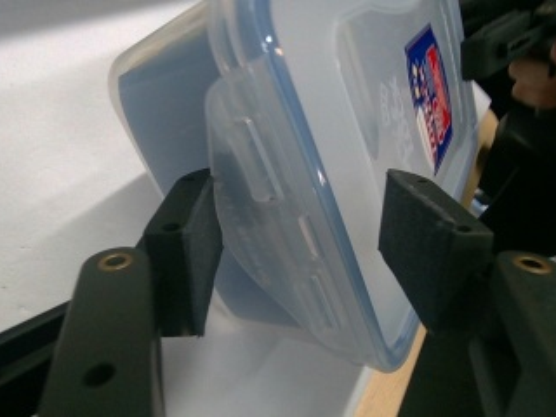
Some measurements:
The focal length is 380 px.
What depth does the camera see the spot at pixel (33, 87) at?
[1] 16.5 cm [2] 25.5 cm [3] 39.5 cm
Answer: [1]
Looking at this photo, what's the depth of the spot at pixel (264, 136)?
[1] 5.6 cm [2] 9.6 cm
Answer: [2]
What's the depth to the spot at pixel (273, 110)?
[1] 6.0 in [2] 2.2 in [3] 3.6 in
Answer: [3]
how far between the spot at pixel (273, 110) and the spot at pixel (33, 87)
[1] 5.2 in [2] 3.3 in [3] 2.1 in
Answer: [1]
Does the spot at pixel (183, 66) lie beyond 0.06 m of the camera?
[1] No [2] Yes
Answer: [2]
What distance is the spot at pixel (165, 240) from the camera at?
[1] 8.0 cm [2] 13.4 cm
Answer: [1]
